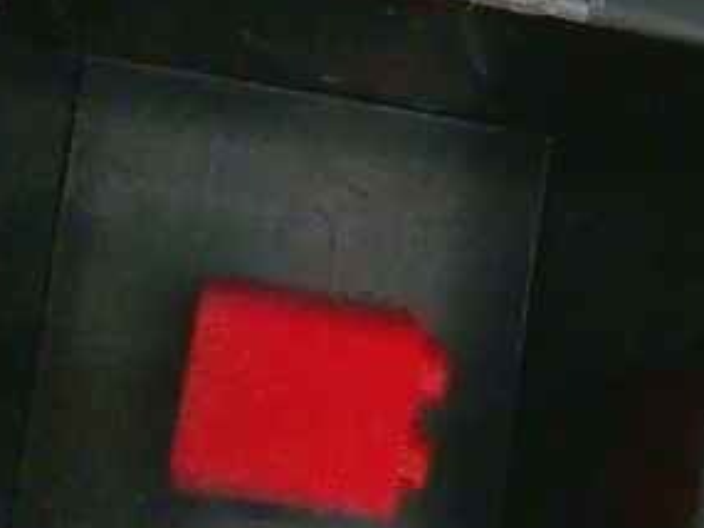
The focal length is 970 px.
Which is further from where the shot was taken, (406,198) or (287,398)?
(406,198)

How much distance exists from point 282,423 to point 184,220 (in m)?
0.054

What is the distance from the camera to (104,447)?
0.192 meters

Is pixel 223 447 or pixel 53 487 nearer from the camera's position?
pixel 223 447

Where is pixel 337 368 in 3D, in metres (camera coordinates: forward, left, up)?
(0.161, 0.002, -0.017)

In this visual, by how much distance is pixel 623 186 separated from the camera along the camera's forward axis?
17.1 centimetres

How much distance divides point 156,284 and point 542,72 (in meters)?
0.086

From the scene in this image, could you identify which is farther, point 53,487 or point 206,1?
point 53,487

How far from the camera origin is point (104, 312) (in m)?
0.192

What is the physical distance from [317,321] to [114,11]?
6.0 cm

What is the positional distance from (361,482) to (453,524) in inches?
1.97

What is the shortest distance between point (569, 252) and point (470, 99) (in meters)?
0.036

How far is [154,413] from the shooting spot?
194mm

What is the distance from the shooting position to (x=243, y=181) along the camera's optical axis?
0.197 metres

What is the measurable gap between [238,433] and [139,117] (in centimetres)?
7.0

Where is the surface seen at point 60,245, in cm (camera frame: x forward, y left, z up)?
(19.0, 5.7, 0.4)

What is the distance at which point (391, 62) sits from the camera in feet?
0.544

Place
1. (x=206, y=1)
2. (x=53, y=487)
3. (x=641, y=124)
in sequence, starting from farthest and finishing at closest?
(x=53, y=487) → (x=641, y=124) → (x=206, y=1)

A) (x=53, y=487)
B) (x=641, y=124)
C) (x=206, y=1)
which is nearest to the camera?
(x=206, y=1)

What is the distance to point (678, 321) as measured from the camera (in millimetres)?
147

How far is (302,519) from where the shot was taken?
19.9cm

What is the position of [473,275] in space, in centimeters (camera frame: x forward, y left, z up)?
(20.4, -2.5, -0.2)

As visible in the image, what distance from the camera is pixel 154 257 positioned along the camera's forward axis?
19.4 centimetres
